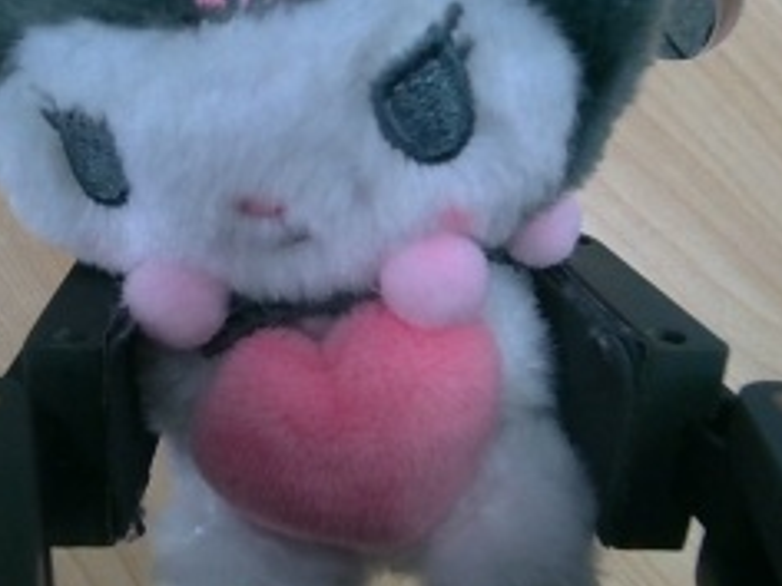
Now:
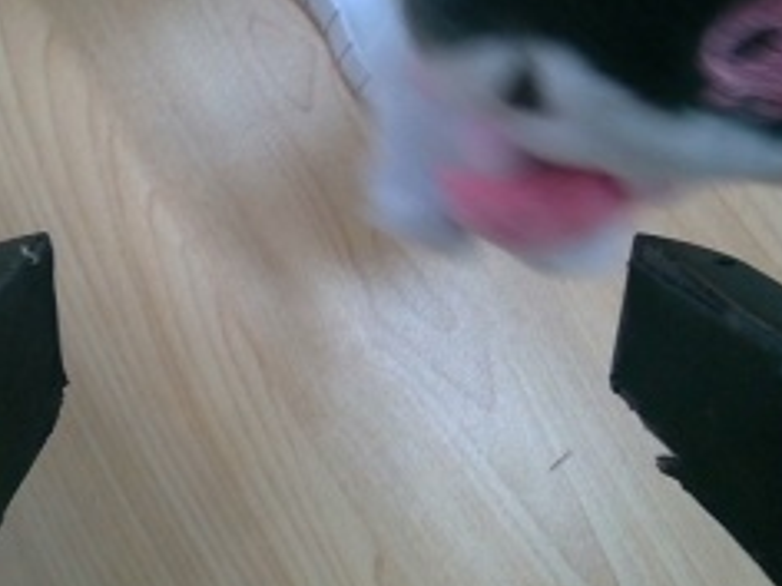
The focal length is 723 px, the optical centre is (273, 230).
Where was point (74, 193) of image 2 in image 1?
hidden
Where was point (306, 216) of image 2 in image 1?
hidden
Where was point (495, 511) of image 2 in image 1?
hidden
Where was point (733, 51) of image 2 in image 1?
moved
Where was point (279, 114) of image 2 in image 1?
hidden
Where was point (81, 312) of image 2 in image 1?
hidden
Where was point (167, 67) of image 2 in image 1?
hidden
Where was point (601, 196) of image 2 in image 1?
moved
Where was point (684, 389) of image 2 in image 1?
on the gripper
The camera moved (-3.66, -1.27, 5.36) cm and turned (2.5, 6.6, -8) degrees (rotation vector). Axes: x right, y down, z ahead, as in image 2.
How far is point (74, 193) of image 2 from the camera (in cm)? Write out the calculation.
In image 1: hidden, so can't triangulate
Depth ~ 19.7 cm
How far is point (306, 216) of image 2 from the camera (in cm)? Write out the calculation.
In image 1: hidden, so can't triangulate
Depth ~ 20.2 cm
